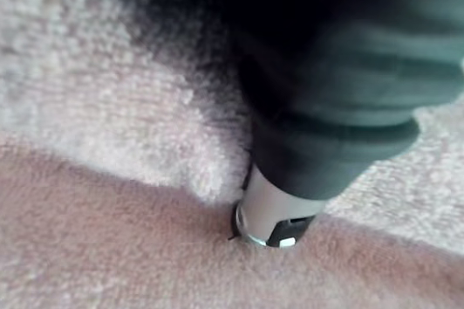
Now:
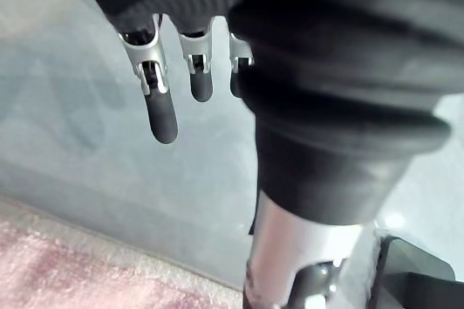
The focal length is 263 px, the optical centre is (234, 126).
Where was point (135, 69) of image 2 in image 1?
moved
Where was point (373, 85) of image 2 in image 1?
on the gripper
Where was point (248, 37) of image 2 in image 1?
on the gripper
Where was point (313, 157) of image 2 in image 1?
on the gripper
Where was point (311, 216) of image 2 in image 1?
on the gripper
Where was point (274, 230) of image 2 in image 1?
moved
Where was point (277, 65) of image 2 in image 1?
on the gripper
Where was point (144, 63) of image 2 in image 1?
moved
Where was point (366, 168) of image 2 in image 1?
on the gripper
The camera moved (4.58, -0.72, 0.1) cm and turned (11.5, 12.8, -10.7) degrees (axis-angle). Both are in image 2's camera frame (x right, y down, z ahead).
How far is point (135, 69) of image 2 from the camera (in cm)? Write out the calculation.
In image 1: it moved, so can't triangulate
Estimated depth ≈ 13.2 cm
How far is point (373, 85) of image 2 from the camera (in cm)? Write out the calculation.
In image 1: it moves with the camera, so can't triangulate
Estimated depth ≈ 5.0 cm
